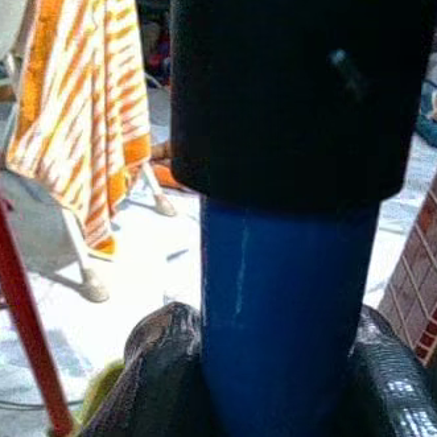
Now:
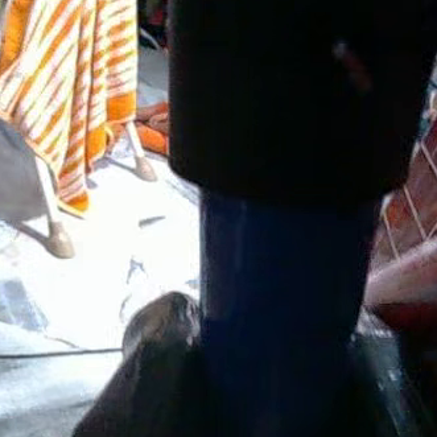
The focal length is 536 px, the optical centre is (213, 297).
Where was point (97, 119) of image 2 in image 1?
[115, 164]
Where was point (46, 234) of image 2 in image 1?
[79, 281]
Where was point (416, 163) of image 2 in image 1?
out of view
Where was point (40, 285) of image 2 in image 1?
[80, 332]
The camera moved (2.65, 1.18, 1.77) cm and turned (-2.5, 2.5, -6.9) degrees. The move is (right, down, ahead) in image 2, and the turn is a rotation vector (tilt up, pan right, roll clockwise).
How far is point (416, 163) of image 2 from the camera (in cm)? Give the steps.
Same point in image 1: out of view, so can't triangulate
Depth by eye ≈ 62.4 cm
